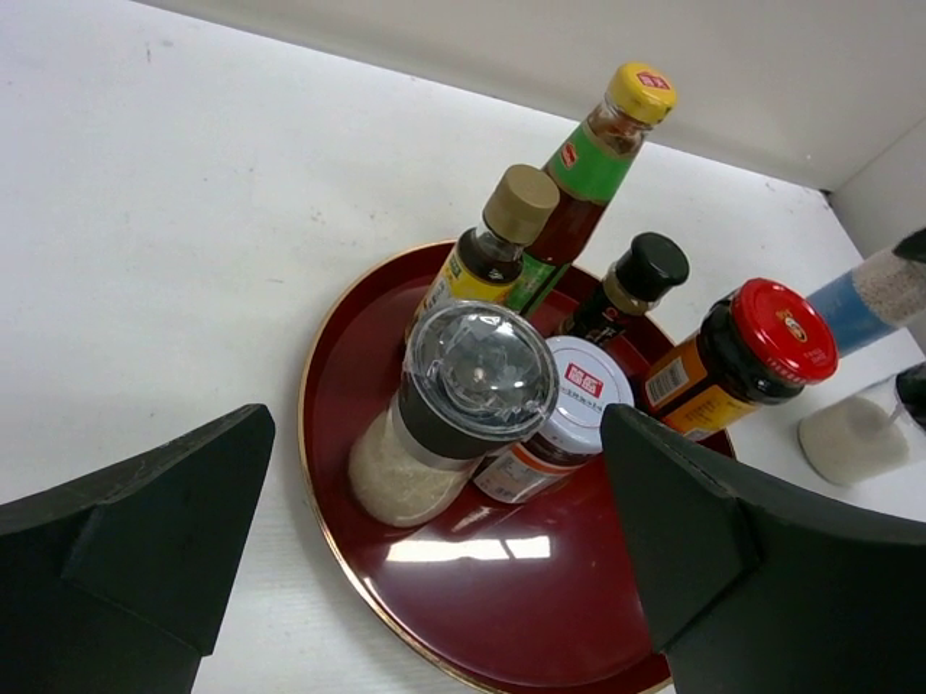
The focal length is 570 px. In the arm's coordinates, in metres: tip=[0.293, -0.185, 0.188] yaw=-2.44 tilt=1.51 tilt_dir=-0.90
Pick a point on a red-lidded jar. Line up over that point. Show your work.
Red-lidded jar: pixel (763, 346)
Where the gripper would land: (312, 577)
Offset right in the image ~ 0.191 m
Offset up in the image ~ 0.097 m
Image right, in the arm's axes = (cos(yaw), sin(yaw)) = (cos(-2.44), sin(-2.44)) = (-0.764, -0.645)
Image up, in the arm's axes = (-sin(yaw), cos(yaw)) = (0.645, -0.764)
Move = offset right * image right + offset up * image up = 0.191 * (-0.764, -0.645) + 0.097 * (0.645, -0.764) = (-0.083, -0.197) m
Goal = tip + move = (0.293, -0.185) + (-0.083, -0.197) = (0.210, -0.382) m
Length of the move = sqrt((-0.083)**2 + (-0.197)**2) = 0.214 m
Lined up to begin with (within 0.02 m)? 0.214 >= 0.02, so no
